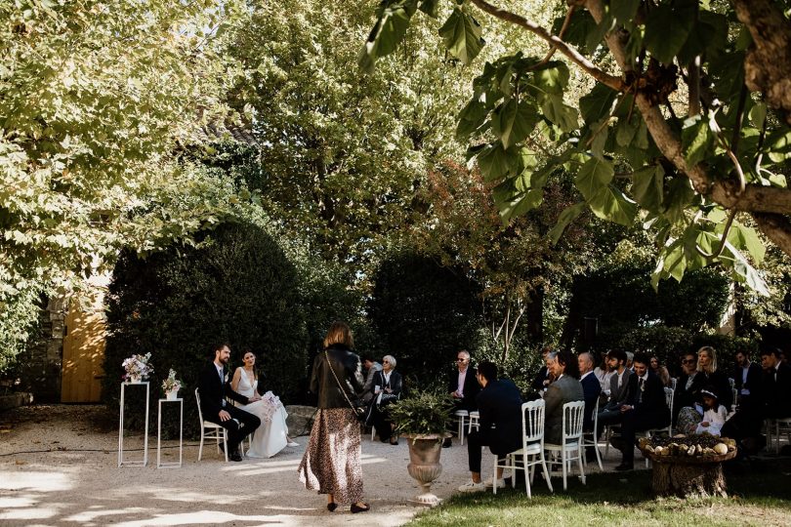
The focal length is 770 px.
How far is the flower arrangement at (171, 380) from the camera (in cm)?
1107.0
